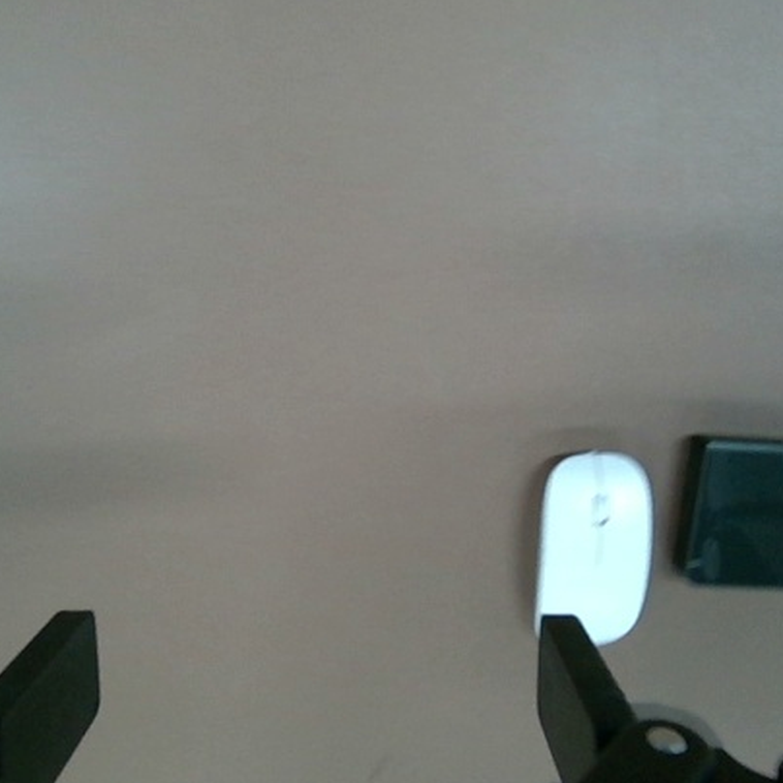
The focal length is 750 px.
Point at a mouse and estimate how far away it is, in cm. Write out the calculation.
Location: (592, 547)
Opposite edges: (540, 543), (652, 551)
Span in the image = √((652 − 540)² + (551 − 543)²) = 112 px
Actual span ≈ 5.9 cm
Depth = focal length × actual span ÷ span in the image = 750 × 5.9 ÷ 112 = 39.5 cm
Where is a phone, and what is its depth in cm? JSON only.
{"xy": [756, 510], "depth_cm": 40.5}
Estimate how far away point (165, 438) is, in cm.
39.6
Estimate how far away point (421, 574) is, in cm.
41.8
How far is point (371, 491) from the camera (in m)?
0.41
